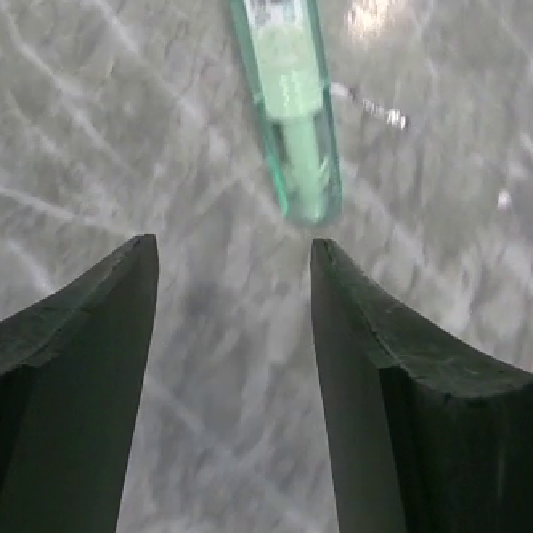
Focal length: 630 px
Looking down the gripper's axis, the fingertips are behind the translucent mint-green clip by 68 mm.
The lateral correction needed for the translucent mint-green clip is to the right.
